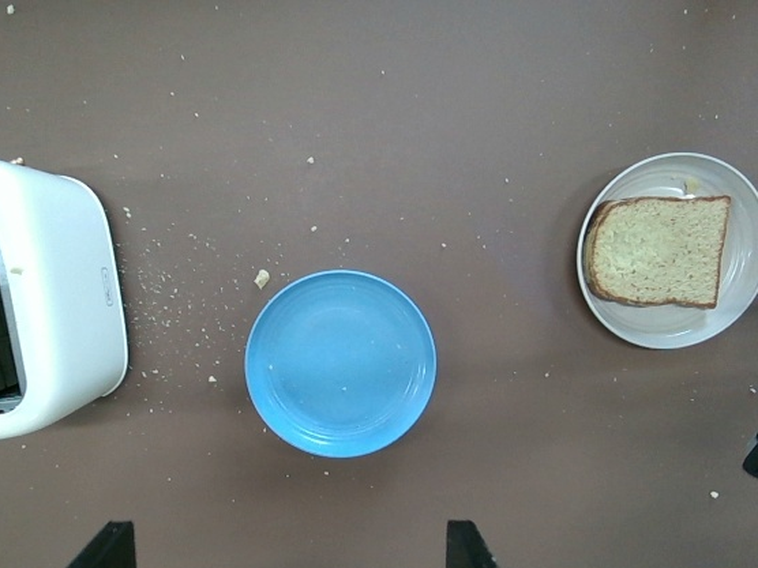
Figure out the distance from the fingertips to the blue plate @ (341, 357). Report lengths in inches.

15.8

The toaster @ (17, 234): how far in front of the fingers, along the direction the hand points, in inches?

9.4

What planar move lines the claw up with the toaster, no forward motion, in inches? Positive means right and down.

(-8.7, -4.5)

